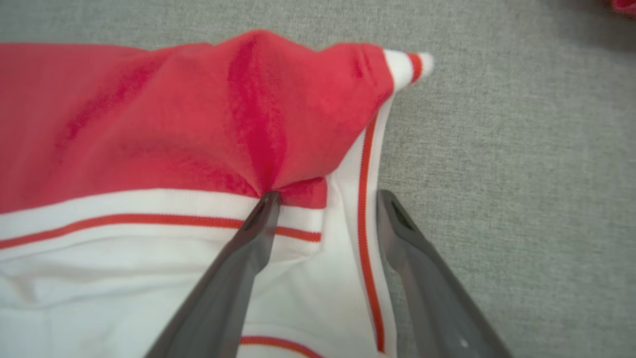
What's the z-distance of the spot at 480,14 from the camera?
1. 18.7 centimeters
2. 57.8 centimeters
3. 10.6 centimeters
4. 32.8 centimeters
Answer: 3
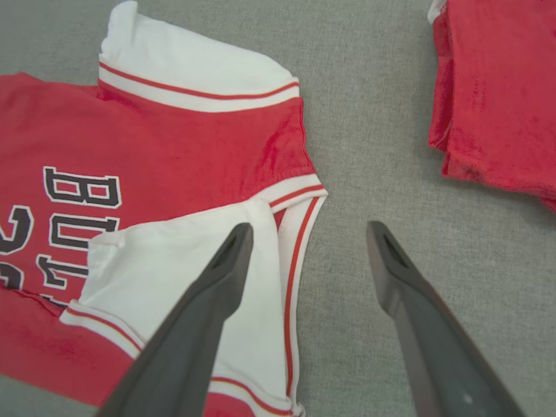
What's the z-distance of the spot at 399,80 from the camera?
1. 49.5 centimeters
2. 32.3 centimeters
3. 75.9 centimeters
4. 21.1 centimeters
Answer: 4
